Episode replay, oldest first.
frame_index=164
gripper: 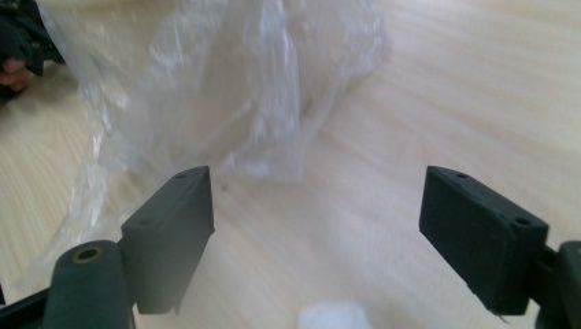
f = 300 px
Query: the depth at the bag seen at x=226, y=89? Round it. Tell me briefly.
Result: 14 cm, roughly.
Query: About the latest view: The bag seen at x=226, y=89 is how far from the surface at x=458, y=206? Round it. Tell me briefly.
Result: roughly 11 cm
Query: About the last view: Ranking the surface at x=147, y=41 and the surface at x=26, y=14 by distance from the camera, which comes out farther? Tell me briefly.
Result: The surface at x=26, y=14 sits farther back.
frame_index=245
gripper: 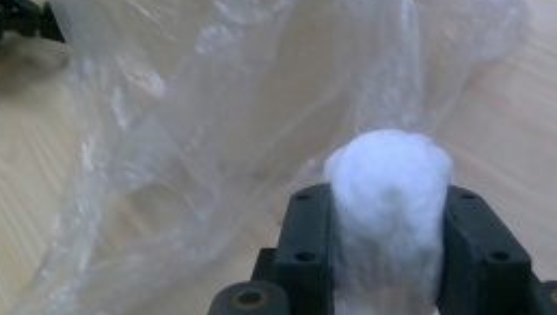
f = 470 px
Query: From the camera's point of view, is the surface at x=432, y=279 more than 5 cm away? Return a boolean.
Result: True
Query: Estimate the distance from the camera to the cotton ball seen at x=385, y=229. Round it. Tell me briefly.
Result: About 9 cm.
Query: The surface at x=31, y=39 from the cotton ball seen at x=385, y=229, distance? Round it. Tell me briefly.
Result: Best guess: 39 cm.
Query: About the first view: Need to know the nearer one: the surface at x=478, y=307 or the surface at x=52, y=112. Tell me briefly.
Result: The surface at x=478, y=307, by the look of it.
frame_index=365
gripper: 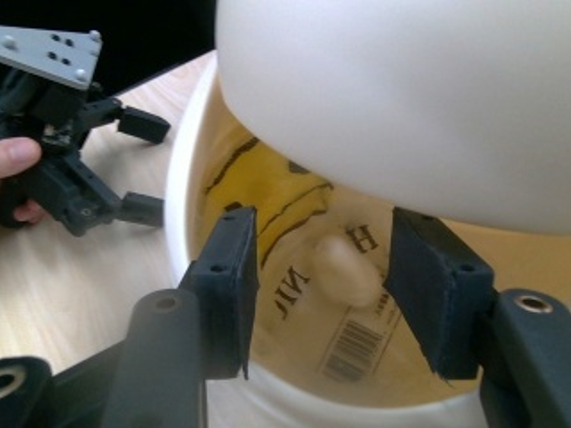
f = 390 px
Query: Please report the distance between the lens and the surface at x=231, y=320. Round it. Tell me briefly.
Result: Somewhere near 8 cm.
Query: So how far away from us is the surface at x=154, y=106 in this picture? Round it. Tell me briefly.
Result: It's roughly 39 cm from the lens.
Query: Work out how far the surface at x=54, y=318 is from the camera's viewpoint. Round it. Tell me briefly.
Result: Estimated at 27 cm.
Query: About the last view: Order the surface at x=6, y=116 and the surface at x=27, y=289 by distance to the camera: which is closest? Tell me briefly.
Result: The surface at x=6, y=116 is nearer the lens.
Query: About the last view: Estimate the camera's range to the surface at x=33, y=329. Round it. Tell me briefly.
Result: Close to 27 cm.
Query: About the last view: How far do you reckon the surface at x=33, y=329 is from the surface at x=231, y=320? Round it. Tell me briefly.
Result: That's roughly 26 cm.
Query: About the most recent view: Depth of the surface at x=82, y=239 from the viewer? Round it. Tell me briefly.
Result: It's roughly 30 cm from the lens.
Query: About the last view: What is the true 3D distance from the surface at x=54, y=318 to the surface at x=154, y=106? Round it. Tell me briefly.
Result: Straight line: 22 cm.
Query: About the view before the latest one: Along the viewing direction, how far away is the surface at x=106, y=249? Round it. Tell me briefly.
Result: Somewhere near 24 cm.
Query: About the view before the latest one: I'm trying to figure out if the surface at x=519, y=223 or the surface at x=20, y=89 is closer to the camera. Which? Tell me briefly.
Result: The surface at x=519, y=223, it seems.
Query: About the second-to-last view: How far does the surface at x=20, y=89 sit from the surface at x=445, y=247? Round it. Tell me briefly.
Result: Approximately 34 cm.
